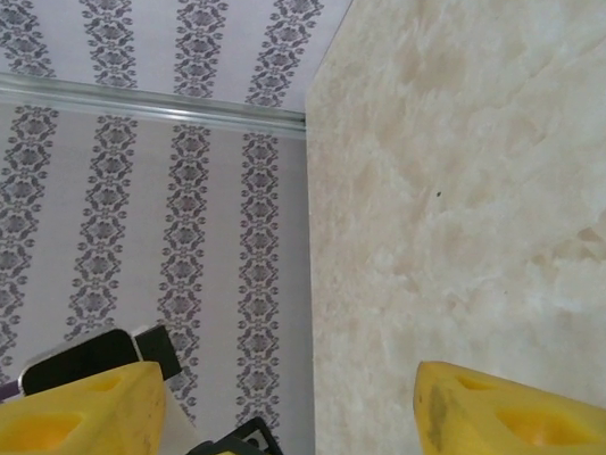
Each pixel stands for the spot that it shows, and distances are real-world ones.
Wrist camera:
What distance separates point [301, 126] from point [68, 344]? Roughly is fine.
76 cm

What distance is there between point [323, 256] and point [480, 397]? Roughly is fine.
60 cm

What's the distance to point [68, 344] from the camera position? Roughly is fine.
17 cm

